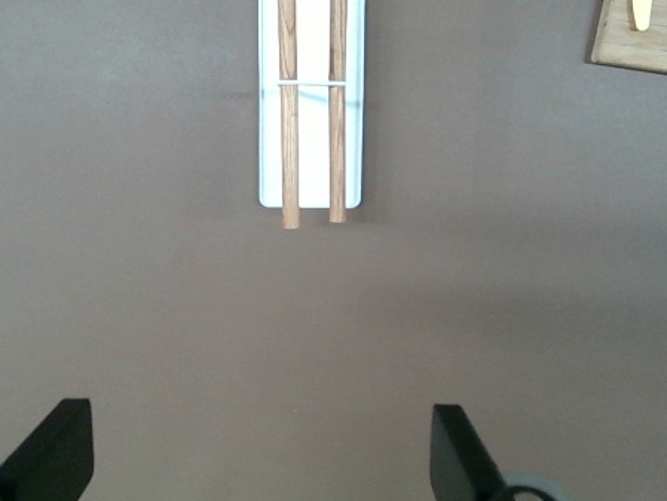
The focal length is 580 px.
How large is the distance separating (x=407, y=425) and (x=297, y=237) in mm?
248

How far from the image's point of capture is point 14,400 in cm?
65.1

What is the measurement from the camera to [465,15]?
0.569m

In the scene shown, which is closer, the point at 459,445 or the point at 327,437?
the point at 459,445

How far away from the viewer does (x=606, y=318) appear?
2.099 feet

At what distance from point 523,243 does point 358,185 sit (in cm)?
18.6

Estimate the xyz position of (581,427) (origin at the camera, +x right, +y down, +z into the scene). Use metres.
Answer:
(0.275, 0.196, 0.666)

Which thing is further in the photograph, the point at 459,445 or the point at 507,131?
the point at 507,131

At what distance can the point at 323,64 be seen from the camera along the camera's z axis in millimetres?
572

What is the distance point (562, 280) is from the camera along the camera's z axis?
0.630 metres

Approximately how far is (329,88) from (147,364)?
1.220 feet

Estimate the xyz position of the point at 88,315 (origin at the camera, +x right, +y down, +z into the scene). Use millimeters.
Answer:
(-274, 73, 630)

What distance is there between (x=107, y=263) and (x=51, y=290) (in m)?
0.073

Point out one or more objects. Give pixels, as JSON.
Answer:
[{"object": "white tray", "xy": [312, 86]}]

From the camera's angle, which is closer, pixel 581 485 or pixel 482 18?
pixel 482 18

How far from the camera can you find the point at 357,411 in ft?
2.162

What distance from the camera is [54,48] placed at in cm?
56.6

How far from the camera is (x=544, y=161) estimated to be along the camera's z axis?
602 millimetres
